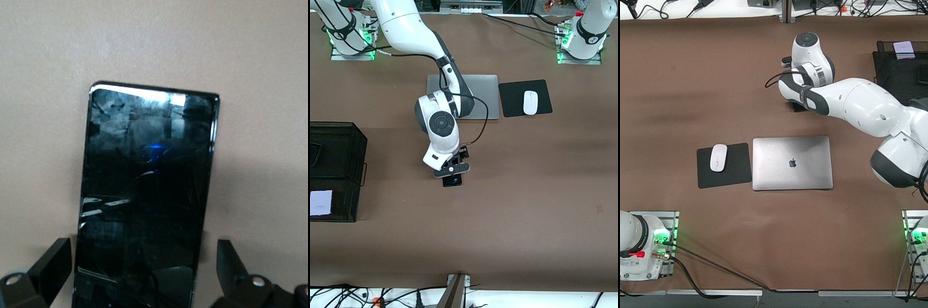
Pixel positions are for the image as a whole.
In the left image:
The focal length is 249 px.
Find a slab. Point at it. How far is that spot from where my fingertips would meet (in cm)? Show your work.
Where the fingertips would meet: at (146, 245), depth ≈ 16.4 cm
Slab: at (145, 199), depth ≈ 14.2 cm
Forward = object depth − fingertip depth = 14.2 − 16.4 = -2.2 cm
Right of the fingertips ≈ 0.1 cm
Down from the fingertips ≈ -3.4 cm
Straight-line distance = √(forward² + right² + down²) = √((-2.2)² + 0.1² + (-3.4)²) = 4.1 cm
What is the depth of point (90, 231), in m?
0.145
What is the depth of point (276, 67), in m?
0.144
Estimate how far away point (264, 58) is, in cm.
14.3
